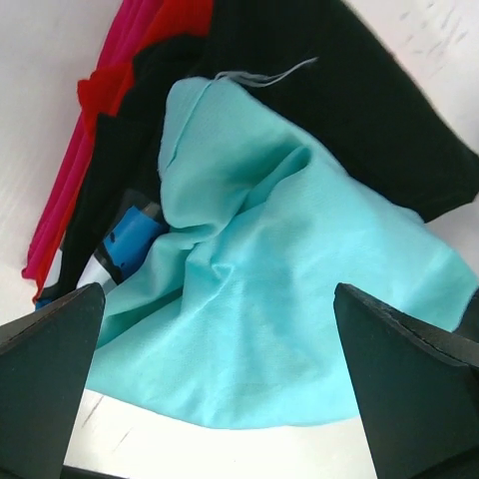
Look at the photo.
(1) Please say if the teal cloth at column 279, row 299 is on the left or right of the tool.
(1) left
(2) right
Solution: (2) right
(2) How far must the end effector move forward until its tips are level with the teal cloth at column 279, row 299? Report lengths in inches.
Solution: 1.0 inches.
